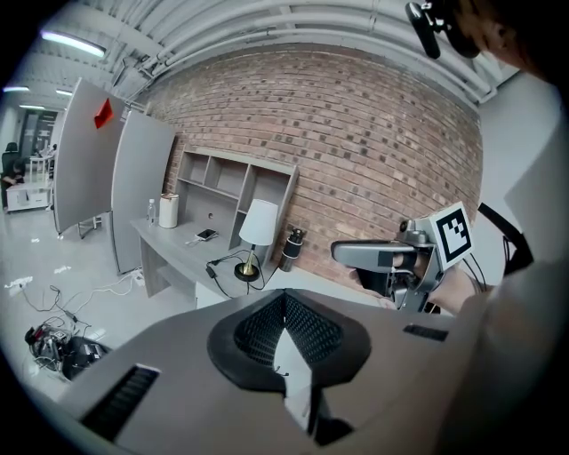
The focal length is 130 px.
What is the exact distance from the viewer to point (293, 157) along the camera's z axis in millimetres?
781

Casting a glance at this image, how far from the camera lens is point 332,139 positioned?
702 millimetres

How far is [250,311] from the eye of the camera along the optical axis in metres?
0.071

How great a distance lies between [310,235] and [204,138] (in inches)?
46.47

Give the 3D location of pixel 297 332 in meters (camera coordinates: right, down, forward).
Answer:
(0.010, 0.082, 0.086)

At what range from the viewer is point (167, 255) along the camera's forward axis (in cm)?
54.7

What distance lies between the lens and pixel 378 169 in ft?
2.160

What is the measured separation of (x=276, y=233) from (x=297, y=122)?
0.726m

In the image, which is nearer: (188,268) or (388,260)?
(388,260)

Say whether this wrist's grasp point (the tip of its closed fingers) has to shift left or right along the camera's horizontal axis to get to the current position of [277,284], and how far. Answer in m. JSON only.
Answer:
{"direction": "left", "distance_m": 0.038}

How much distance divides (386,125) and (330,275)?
102.2 centimetres

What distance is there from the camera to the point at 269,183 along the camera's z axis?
0.823m

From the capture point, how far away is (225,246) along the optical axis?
84.6 cm

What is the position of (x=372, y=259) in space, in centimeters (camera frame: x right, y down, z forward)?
(9.9, 3.7, 13.2)

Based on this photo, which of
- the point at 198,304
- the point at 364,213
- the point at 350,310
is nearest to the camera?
the point at 350,310

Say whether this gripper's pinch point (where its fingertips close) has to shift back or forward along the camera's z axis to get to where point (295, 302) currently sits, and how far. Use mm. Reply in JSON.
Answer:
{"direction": "back", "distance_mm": 21}

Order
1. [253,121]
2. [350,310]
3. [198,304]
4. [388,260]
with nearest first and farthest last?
[350,310] → [388,260] → [198,304] → [253,121]

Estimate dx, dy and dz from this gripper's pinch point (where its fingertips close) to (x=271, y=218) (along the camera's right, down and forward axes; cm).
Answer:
(-6.1, -8.6, 46.6)

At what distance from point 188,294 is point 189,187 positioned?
2.875 feet

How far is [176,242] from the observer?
26.53 inches

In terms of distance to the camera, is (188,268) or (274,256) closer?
(188,268)

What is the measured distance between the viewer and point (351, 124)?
0.654 meters

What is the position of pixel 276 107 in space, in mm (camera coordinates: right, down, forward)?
(-54, -829, 756)

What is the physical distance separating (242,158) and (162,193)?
1.213 metres

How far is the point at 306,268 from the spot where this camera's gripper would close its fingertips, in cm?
79.6

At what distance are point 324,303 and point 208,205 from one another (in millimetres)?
1104
